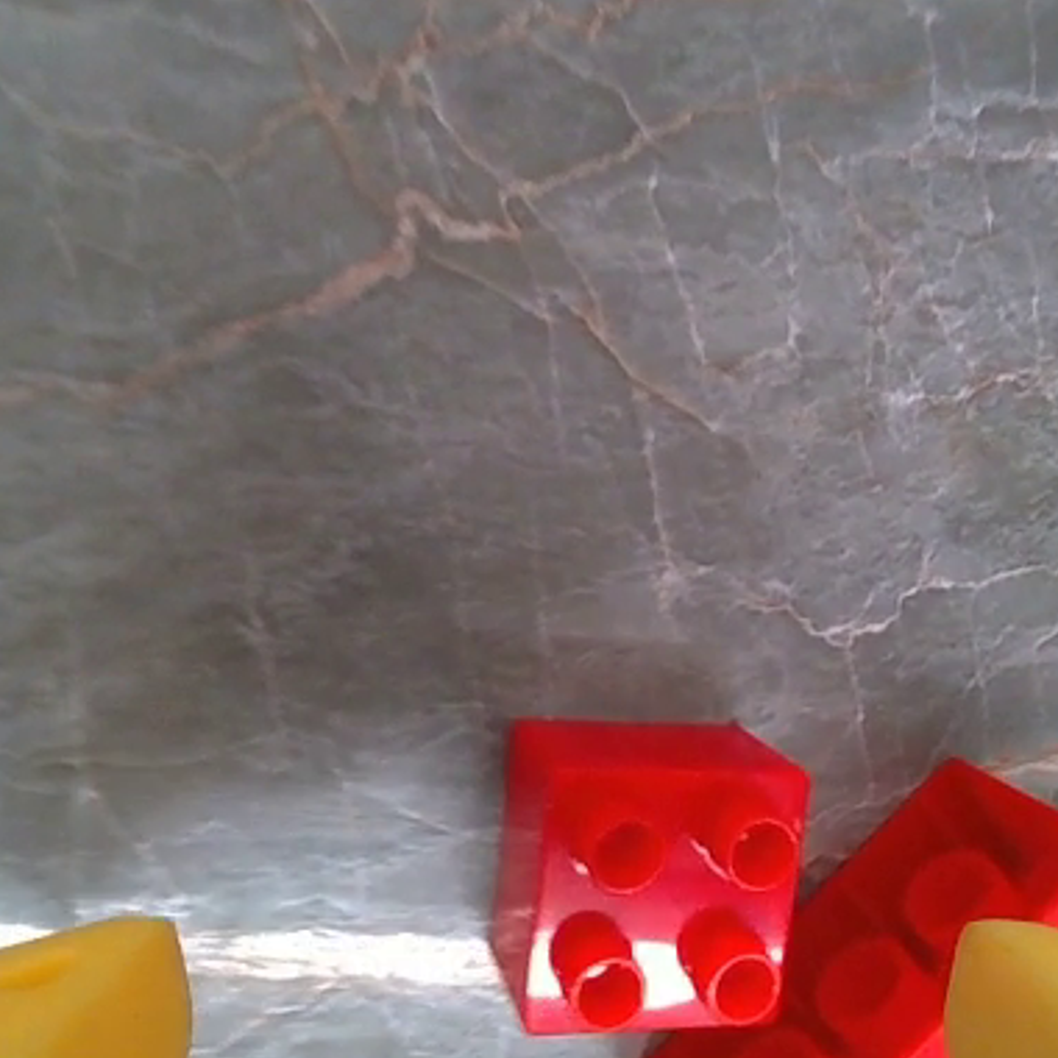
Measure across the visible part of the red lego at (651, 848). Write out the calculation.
Actual size ≈ 3.5 cm
Edge pixels: (647, 1028), (654, 724)
Size in the image = √((654 − 647)² + (1028 − 724)²) = 304 px
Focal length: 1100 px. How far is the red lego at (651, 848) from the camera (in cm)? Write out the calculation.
Distance from the camera = focal length × actual size ÷ size in the image = 1100 × 3.5 ÷ 304 = 12.7 cm
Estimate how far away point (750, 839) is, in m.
0.126
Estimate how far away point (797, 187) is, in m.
0.136
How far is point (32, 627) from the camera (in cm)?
12.1
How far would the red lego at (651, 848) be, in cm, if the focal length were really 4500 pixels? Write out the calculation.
Distance from the camera = focal length × actual size ÷ size in the image = 4500 × 3.5 ÷ 304 = 51.8 cm
